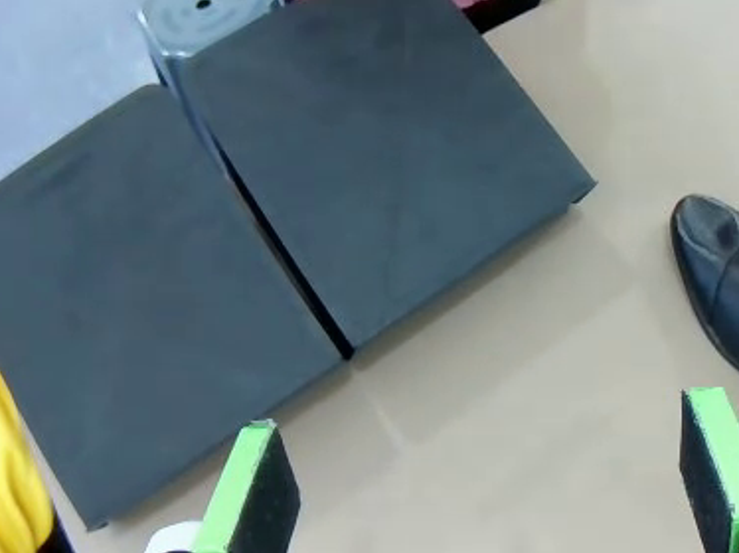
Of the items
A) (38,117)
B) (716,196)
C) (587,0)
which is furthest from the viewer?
(38,117)

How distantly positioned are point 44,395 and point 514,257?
0.368m

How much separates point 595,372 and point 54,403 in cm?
38.9

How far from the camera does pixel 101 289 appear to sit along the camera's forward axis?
48.1 cm

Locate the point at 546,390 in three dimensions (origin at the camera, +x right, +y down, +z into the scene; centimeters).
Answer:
(12.7, 8.4, 50.8)

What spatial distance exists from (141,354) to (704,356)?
1.341ft

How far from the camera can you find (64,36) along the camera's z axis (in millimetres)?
2129

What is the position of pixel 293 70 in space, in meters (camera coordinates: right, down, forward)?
(-0.059, -0.153, 0.520)

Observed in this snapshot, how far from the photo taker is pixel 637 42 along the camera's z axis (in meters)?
0.630

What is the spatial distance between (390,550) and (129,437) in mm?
193

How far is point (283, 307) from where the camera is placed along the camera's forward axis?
0.479 metres

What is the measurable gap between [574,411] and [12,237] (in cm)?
42.9

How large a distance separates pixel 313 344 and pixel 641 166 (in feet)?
1.039

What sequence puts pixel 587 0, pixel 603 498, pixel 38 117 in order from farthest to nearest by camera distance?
pixel 38 117
pixel 587 0
pixel 603 498

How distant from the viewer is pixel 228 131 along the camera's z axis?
1.663 feet

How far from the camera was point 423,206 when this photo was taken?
0.499 meters

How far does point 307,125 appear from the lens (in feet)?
1.671

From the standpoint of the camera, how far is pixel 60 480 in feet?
1.484

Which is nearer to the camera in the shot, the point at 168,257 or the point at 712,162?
the point at 168,257

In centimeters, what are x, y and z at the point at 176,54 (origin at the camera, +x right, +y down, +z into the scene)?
(-37.4, -41.1, 128.3)

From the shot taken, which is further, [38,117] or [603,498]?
[38,117]

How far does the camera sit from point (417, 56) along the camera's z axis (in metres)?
0.523

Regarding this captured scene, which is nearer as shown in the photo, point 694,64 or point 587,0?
point 694,64
